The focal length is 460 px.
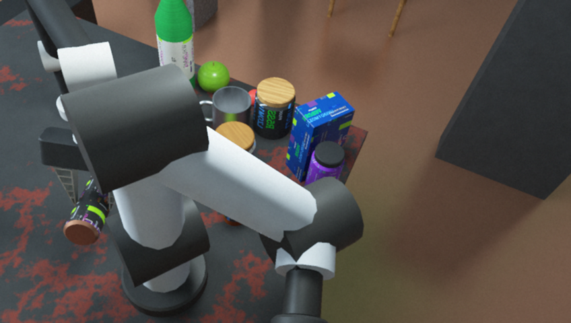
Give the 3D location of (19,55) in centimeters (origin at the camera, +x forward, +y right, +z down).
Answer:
(109.4, -64.0, -25.5)

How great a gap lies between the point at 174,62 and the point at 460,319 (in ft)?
4.326

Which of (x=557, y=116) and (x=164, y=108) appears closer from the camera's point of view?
(x=164, y=108)

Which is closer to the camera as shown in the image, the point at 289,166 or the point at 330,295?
the point at 289,166

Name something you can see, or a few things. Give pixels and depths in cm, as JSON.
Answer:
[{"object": "box", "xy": [317, 130], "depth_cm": 83.4}, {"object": "jar", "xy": [273, 108], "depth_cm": 94.0}, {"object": "mug", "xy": [229, 103], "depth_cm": 101.6}, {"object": "can", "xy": [87, 216], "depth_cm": 71.0}]

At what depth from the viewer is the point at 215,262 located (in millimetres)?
820

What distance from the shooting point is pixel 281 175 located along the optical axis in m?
0.600

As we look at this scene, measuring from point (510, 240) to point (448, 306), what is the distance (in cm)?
43.6

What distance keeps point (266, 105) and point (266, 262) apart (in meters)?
0.319

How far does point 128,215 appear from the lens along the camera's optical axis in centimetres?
56.2

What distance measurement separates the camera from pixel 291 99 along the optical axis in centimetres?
94.2

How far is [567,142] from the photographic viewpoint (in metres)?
1.760

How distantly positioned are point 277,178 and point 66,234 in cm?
36.7

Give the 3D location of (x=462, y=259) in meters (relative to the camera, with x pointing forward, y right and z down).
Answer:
(1.773, 0.688, 0.381)

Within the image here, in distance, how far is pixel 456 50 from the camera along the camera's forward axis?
2.639m

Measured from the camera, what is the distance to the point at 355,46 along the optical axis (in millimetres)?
2552

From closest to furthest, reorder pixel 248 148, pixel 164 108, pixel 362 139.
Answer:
1. pixel 164 108
2. pixel 248 148
3. pixel 362 139

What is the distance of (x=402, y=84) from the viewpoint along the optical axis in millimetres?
2394
